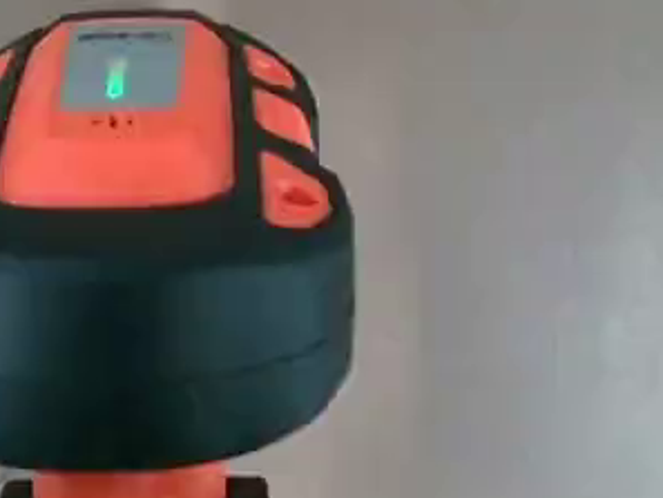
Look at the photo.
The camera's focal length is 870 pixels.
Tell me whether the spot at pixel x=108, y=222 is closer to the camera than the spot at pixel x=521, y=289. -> yes
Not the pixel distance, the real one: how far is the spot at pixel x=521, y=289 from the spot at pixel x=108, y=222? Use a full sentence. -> A string stretched from the spot at pixel x=521, y=289 to the spot at pixel x=108, y=222 would measure 16.8 cm.
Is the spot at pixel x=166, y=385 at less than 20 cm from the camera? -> yes
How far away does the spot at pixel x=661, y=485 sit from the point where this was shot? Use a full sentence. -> The estimated depth of the spot at pixel x=661, y=485 from the camera is 27.8 cm.
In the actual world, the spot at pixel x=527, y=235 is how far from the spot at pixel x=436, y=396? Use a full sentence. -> The 3D distance between the spot at pixel x=527, y=235 and the spot at pixel x=436, y=396 comes to 5.4 cm.
